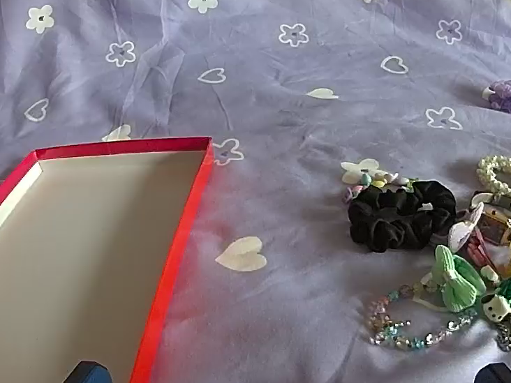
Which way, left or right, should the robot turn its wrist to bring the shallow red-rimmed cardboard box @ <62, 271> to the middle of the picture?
Left.

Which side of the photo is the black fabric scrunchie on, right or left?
Right.

